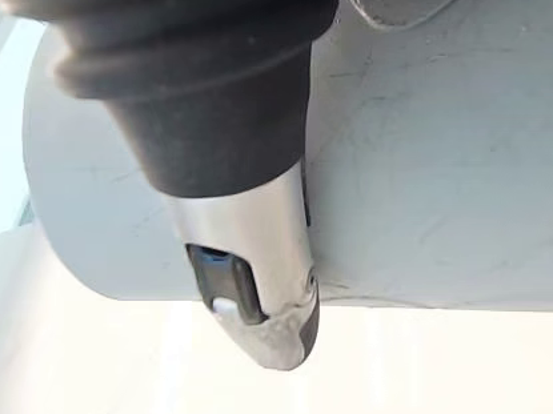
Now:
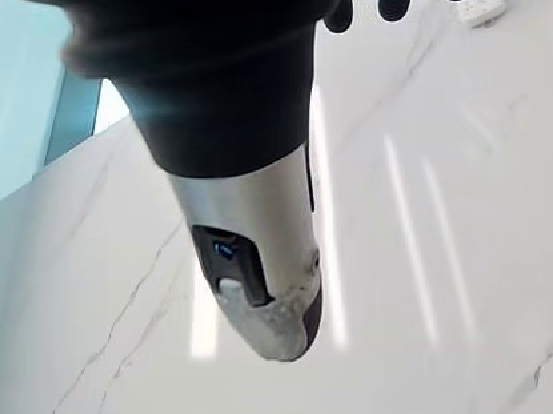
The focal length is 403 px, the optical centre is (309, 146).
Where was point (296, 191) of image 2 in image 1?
on the gripper
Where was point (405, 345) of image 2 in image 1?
out of view
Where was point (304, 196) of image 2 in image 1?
on the gripper
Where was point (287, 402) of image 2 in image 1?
out of view
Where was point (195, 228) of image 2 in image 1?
on the gripper
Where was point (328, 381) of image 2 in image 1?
out of view
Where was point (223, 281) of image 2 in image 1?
on the gripper
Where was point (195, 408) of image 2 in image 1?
out of view
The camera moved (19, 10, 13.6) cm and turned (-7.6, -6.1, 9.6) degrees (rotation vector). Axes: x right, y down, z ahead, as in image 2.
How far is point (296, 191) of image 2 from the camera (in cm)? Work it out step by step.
In image 1: it moves with the camera, so can't triangulate
Depth by eye ≈ 7.4 cm
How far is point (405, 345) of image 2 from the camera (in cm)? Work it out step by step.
In image 1: out of view, so can't triangulate
Depth by eye ≈ 57.0 cm
